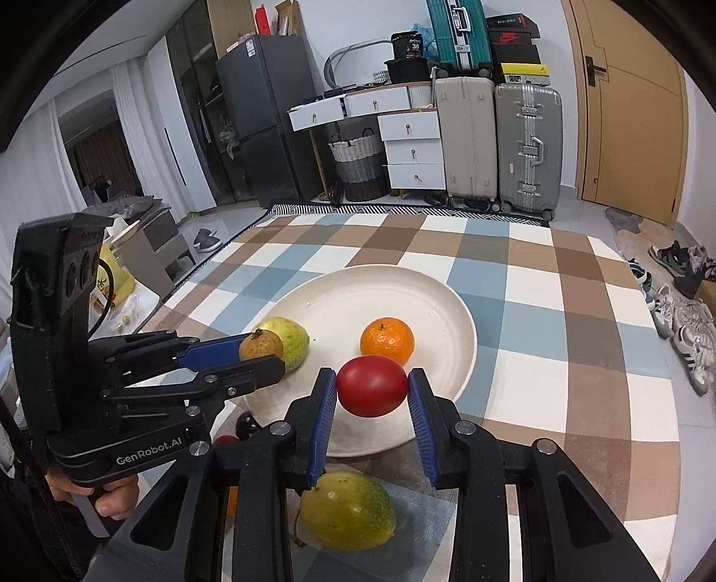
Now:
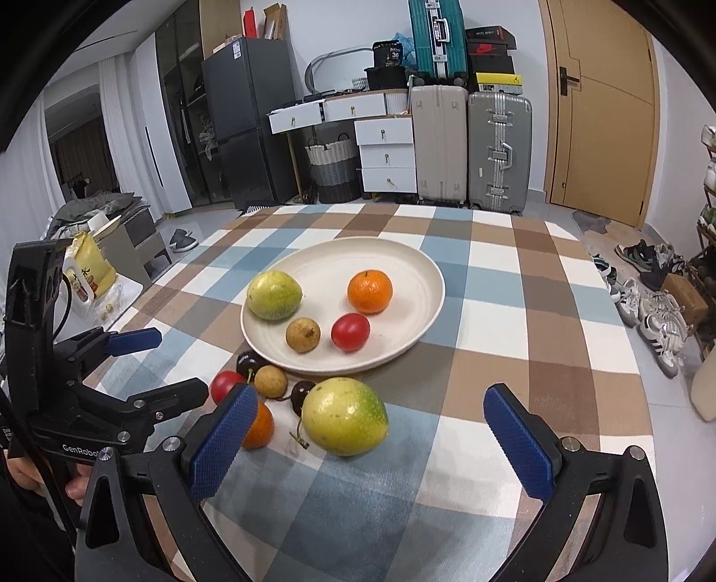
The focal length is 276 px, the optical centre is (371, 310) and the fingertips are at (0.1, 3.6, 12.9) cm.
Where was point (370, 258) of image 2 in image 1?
[391, 291]
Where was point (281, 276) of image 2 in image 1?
[285, 326]
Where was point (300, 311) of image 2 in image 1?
[308, 359]
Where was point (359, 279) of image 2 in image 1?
[373, 332]
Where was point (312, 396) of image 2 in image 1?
[308, 497]
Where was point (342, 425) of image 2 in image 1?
[340, 534]
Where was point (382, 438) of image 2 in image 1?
[386, 542]
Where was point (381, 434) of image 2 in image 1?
[385, 540]
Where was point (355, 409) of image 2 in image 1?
[356, 516]
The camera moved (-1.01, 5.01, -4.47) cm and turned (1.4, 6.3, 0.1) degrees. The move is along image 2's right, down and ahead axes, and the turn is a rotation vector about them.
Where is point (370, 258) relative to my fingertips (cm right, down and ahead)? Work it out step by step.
Same point in image 1: (391, 291)
Lens distortion: small
With the camera's turn undone = (391, 291) rotated by (-1.4, -6.3, -0.1) degrees = (361, 298)
Parallax in y = 298 - 258 = 40 px
Pixels from centre = 298 - 310 = -12 px
Depth = (focal length · move down - pixels from centre · move ahead) / parallax = (276 · 5.01 - (-12) · (-4.47)) / 40 = (1382.76 - 53.64) / 40 = 1329.12 / 40 = 33.2 cm
Right of the camera = (x - centre x) · depth / focal length = (370 - 371) · 33.2 / 276 = -0.1 cm
Down from the camera = (y - centre y) · depth / focal length = (258 - 310) · 33.2 / 276 = -6.3 cm
From the fingertips = (right, down, depth) - fingertips = (-0.1, -6.3, 33.2) - (0.1, 3.6, 12.9) = (-0.2, -9.9, 20.3) cm
Between the fingers? no
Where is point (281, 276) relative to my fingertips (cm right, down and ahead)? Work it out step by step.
Same point in image 1: (285, 326)
Lens distortion: small
With the camera's turn undone = (285, 326) rotated by (-1.4, -6.3, -0.1) degrees = (250, 334)
Parallax in y = 334 - 276 = 58 px
Pixels from centre = 334 - 310 = 24 px
Depth = (focal length · move down - pixels from centre · move ahead) / parallax = (276 · 5.01 - 24 · (-4.47)) / 58 = (1382.76 - (-107.28)) / 58 = 1490.04 / 58 = 25.7 cm
Right of the camera ≈ -8.7 cm
Down from the camera ≈ -3.2 cm
From the fingertips = (right, down, depth) - fingertips = (-8.7, -3.2, 25.7) - (0.1, 3.6, 12.9) = (-8.8, -6.8, 12.8) cm
Between the fingers? no
